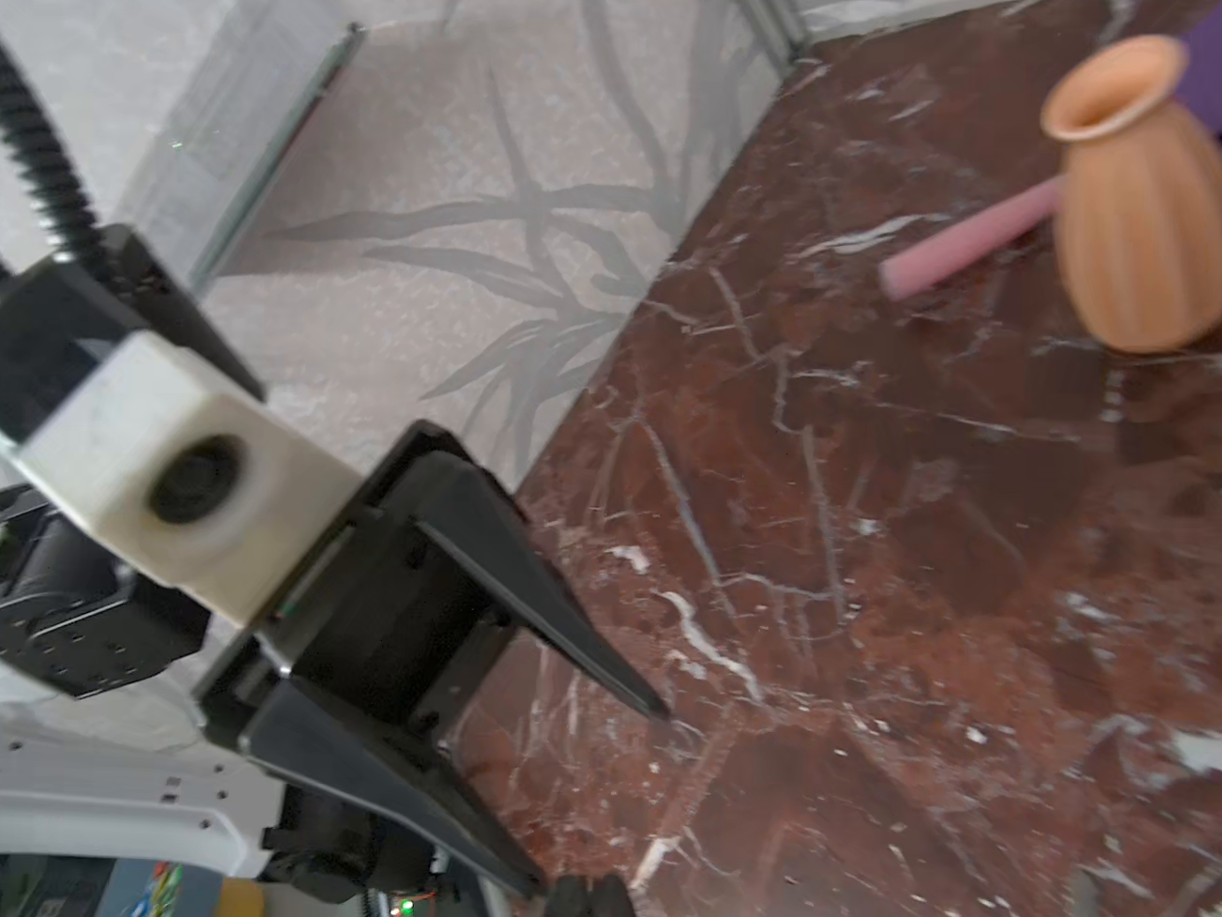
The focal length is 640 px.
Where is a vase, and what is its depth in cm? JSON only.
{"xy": [1151, 221], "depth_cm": 24.9}
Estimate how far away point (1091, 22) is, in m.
0.404
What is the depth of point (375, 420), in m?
0.690
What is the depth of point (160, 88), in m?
0.507
